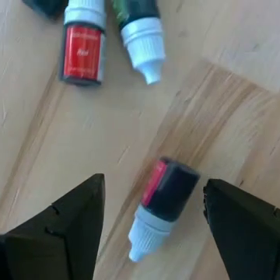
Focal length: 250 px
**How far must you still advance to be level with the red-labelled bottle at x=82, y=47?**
1.2 centimeters

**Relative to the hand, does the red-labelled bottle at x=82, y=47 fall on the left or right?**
left

